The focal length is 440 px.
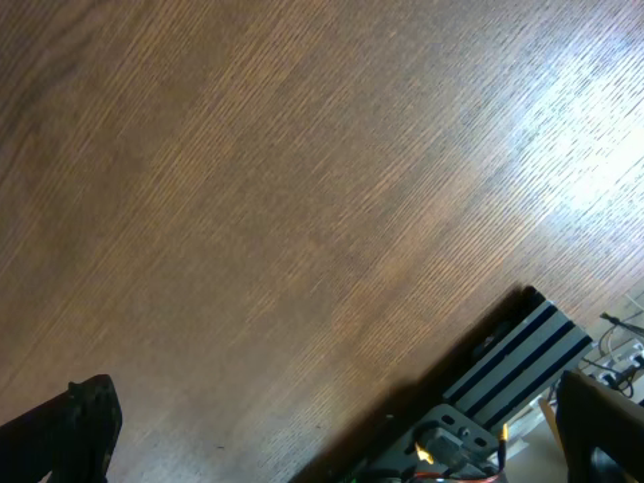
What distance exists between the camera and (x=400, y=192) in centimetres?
28.1

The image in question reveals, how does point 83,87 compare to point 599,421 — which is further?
point 83,87

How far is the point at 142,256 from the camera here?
11.65 inches

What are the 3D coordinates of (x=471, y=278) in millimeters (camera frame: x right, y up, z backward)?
(105, -26, -303)

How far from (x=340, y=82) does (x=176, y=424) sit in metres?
0.28

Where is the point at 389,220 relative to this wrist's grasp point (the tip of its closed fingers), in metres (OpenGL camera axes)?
(0.044, 0.048, -0.193)

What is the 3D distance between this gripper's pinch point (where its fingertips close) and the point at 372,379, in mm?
250

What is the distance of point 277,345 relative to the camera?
0.32 m

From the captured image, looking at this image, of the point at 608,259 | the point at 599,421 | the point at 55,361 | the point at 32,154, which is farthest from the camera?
the point at 55,361

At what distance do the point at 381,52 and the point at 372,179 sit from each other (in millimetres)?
75

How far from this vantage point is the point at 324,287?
0.30 m

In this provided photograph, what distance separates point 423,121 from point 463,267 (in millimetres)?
104

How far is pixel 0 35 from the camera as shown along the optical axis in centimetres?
24.7

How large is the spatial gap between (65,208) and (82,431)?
0.792 ft

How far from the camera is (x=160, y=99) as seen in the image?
0.853ft

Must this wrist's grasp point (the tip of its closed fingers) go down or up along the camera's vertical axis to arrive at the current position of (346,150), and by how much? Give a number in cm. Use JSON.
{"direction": "up", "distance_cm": 9.1}

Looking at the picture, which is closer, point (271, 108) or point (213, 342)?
point (271, 108)

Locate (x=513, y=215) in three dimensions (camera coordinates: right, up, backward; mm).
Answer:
(127, 17, -287)

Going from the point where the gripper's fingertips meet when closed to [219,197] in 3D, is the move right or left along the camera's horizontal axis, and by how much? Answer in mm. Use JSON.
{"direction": "left", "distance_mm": 67}

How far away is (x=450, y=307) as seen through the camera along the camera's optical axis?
311 millimetres

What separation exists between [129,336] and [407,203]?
0.720ft

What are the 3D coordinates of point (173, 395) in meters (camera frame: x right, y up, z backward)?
(-0.114, -0.118, -0.336)

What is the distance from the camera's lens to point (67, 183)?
0.910 ft

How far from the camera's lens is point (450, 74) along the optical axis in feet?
0.84

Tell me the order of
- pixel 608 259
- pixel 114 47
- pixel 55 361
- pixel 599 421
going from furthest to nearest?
pixel 55 361 > pixel 608 259 > pixel 114 47 > pixel 599 421

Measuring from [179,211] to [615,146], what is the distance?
28.3 cm

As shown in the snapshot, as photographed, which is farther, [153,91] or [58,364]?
[58,364]
